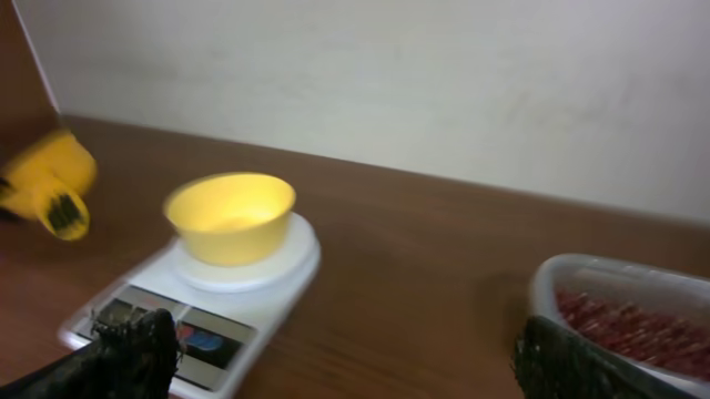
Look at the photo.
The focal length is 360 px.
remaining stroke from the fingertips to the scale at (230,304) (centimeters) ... 17.3
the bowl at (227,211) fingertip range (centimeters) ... 33.5
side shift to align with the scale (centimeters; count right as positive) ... -10.7
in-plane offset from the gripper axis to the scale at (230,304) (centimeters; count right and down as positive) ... [-10.7, 14.1]
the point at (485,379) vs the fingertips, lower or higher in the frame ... lower
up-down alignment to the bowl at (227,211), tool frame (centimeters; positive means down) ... 10.7
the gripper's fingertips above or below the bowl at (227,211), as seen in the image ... below
